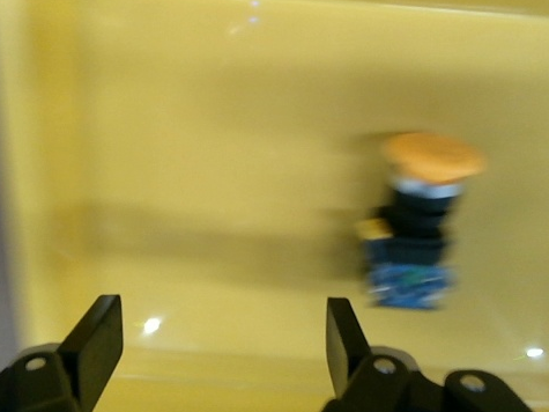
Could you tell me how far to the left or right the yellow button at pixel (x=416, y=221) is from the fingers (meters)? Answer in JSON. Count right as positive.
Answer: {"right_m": 0.080}
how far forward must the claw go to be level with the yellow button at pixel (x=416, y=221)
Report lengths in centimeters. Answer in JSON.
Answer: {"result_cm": 3.2}
